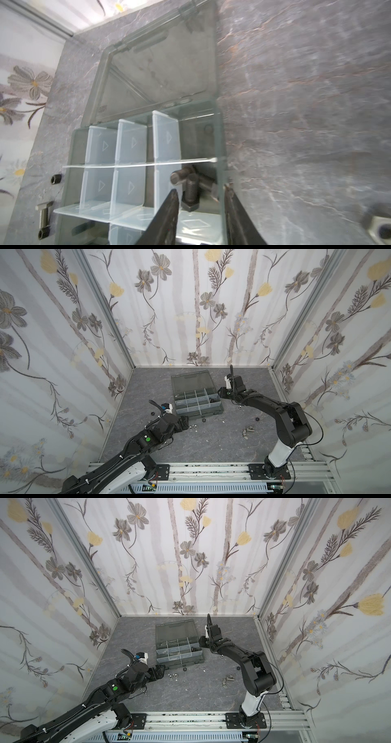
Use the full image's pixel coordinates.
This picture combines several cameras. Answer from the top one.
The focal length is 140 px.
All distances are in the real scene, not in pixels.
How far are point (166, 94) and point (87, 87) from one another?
0.291 meters

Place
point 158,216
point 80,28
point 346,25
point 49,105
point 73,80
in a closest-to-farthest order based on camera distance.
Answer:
point 158,216
point 346,25
point 73,80
point 49,105
point 80,28

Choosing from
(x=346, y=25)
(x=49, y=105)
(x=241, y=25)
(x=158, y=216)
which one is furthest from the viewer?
(x=49, y=105)

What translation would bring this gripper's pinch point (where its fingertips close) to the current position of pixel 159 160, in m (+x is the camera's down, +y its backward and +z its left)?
(-0.002, -0.073, 0.049)

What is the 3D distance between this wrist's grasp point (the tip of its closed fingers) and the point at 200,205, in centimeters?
10.8

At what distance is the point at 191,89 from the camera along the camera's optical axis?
0.229 metres

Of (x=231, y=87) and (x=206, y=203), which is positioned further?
(x=231, y=87)

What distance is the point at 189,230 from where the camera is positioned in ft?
0.458

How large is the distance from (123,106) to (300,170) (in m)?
0.314

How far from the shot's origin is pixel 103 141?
0.815 ft

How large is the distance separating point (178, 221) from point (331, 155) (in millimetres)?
179

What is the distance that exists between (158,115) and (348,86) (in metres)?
0.219

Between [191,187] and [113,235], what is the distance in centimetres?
11.7

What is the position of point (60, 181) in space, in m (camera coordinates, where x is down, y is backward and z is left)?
(0.150, -0.348, 0.355)

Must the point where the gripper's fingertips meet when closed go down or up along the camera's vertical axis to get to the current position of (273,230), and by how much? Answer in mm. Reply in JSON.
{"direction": "down", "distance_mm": 64}

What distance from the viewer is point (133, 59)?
30.9 centimetres

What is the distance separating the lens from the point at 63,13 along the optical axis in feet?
1.499

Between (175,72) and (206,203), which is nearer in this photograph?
(206,203)

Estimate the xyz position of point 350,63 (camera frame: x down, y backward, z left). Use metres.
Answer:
(-0.056, -0.151, -0.164)

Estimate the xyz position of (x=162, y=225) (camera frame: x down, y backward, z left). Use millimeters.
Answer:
(46, -63, 18)

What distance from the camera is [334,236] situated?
5.15 inches

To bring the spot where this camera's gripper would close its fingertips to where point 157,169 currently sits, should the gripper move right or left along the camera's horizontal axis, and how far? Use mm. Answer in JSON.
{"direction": "left", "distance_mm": 49}

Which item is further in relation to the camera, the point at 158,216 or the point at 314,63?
the point at 314,63

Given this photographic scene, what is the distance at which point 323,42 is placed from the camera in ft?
0.543

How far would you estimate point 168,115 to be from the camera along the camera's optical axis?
0.201m

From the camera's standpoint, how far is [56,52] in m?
0.524

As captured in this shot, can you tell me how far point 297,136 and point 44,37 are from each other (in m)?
0.805
